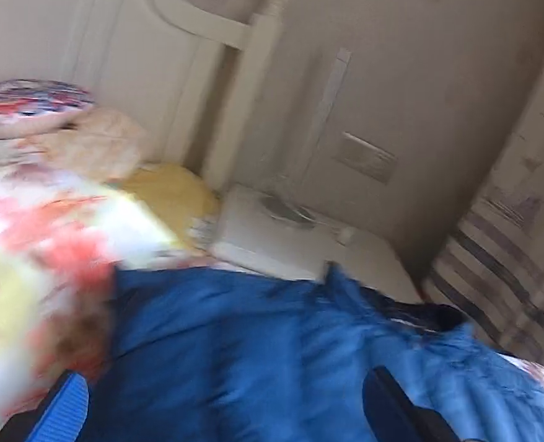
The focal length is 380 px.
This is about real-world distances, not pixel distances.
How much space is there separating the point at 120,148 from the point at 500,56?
1.090m

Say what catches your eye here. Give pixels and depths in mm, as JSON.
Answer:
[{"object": "jacket", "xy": [276, 421], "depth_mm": 157}]

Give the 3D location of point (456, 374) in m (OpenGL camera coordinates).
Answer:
(0.154, -0.118, -0.269)

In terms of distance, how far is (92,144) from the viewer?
0.731m

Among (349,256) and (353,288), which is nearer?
(353,288)

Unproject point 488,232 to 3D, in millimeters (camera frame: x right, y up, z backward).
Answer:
(534, -11, -836)

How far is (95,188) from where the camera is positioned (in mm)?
338

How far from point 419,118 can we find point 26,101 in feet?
3.250

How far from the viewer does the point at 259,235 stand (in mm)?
842

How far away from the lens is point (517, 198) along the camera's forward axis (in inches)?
31.19

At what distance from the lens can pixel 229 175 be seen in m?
1.044

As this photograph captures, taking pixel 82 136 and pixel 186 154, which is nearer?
pixel 82 136

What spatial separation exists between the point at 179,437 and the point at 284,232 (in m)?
0.772

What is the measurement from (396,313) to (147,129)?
0.828 metres

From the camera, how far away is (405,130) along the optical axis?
103.9 cm

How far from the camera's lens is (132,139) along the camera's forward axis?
2.863 feet

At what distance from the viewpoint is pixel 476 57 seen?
943 mm

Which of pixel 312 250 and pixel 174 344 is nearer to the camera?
pixel 174 344
